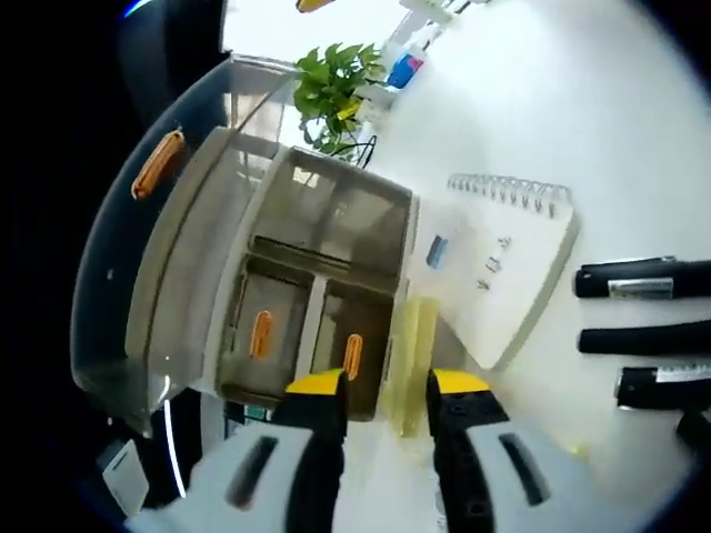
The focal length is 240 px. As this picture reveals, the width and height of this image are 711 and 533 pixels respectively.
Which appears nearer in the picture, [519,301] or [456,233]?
[519,301]

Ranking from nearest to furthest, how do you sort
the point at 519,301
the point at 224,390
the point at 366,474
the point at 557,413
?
the point at 557,413, the point at 519,301, the point at 224,390, the point at 366,474

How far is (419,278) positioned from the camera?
0.560 ft

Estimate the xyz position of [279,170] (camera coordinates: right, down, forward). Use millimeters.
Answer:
(-89, -92, 180)

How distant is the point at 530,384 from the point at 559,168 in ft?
0.35

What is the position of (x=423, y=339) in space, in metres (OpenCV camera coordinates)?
(0.023, 0.034, 0.119)

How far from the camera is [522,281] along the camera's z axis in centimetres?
8.8

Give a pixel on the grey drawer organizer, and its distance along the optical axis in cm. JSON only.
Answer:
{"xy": [300, 279], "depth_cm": 17.1}

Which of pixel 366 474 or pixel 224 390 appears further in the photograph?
pixel 366 474

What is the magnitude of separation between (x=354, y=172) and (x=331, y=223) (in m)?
0.06

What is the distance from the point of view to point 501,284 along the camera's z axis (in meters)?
0.10

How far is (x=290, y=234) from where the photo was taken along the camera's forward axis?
17.4cm

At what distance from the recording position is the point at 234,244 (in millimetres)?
152

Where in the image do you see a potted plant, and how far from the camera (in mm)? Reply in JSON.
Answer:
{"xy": [333, 94], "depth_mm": 542}

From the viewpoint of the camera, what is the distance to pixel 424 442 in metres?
0.12

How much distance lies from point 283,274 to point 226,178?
10.3 cm

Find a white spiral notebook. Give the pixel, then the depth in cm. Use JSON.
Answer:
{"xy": [512, 267], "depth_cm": 9.5}

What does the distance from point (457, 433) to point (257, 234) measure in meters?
0.18

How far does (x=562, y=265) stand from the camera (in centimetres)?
7.7

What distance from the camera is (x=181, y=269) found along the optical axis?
0.13 meters
